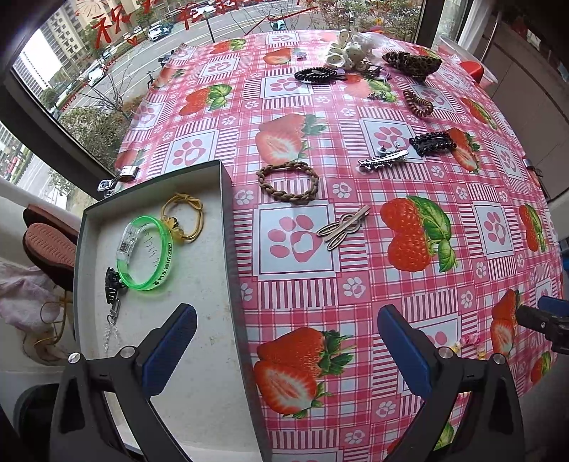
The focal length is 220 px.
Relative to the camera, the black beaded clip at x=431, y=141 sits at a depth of 217 mm.
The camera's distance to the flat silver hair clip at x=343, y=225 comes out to 195 mm.
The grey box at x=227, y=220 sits 182 mm from the camera.
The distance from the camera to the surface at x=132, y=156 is 262 mm.
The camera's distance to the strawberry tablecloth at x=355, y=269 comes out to 186 mm.
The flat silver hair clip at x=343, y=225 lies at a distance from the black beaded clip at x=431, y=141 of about 180 mm.
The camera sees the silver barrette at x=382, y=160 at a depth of 209 mm.
